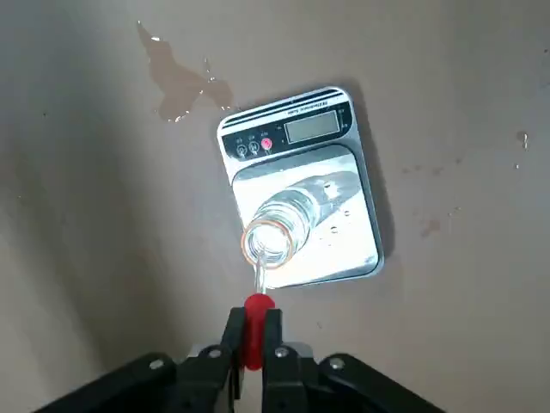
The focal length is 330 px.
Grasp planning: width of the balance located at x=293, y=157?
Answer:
5.5 inches
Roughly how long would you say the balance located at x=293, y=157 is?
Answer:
7.9 inches
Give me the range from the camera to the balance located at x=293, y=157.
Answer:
13.6 inches
